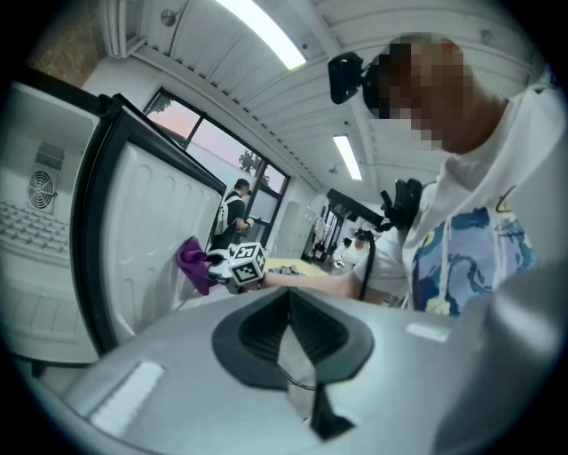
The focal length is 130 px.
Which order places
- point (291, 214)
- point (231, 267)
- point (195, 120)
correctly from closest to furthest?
point (231, 267)
point (195, 120)
point (291, 214)

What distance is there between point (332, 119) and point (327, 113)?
4.29 inches

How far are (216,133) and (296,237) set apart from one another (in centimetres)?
264.4

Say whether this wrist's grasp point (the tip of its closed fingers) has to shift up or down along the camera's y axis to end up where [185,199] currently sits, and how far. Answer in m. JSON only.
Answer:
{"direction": "up", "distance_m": 0.105}

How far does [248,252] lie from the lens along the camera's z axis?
302 mm

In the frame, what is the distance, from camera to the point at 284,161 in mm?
2677

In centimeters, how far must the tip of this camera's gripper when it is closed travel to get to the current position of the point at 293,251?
310.3

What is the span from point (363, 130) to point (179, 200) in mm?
1784

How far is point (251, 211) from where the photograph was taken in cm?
286.0

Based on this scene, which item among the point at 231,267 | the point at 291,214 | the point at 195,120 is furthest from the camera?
the point at 291,214

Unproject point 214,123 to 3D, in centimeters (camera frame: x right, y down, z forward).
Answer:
(-116.2, -165.9, 177.1)

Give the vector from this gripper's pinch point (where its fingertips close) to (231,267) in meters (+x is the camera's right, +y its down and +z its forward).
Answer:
(-0.124, 0.043, 0.164)

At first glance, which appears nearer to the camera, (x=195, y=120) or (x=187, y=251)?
(x=187, y=251)

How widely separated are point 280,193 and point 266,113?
186.7 cm

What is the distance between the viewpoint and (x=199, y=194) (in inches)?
11.69

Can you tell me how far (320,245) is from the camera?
12.121 ft

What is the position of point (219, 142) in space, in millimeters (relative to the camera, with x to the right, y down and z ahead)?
(-1114, -1385, 1978)

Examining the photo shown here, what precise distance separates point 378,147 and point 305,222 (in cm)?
214.4

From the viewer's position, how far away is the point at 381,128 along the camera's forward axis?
119.1 cm

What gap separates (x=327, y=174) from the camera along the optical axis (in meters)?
2.969

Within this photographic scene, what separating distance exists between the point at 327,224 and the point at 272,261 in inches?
106.66

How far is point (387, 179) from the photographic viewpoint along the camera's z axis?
2.124 metres

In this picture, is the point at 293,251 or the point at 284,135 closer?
the point at 284,135

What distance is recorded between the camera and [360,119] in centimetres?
108.5

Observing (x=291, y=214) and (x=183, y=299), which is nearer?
(x=183, y=299)

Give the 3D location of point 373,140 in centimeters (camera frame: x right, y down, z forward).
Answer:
(119.6, -110.7, 144.6)

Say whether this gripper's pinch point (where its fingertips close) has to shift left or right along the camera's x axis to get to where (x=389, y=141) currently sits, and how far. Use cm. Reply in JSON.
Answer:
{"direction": "right", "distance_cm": 134.8}
